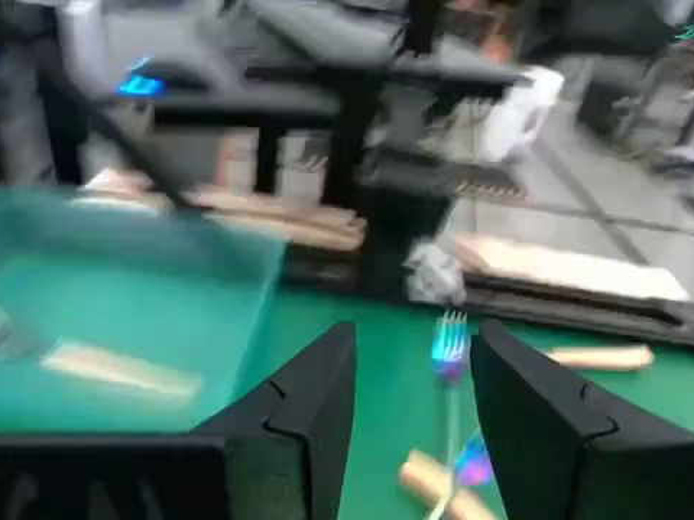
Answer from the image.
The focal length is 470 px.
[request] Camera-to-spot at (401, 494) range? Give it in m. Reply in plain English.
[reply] About 0.308 m from the camera.
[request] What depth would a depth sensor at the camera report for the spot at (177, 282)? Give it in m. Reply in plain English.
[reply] It's about 0.436 m away.
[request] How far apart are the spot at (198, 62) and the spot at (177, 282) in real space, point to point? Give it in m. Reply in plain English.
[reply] It's about 0.476 m.
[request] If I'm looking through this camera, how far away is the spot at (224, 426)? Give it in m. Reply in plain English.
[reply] Around 0.061 m.
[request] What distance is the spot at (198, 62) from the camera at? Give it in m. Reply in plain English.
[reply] Maybe 0.761 m.
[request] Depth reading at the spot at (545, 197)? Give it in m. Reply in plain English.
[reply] About 2.977 m from the camera.
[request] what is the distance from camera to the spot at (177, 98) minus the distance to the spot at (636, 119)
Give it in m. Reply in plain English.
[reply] Something like -3.236 m.
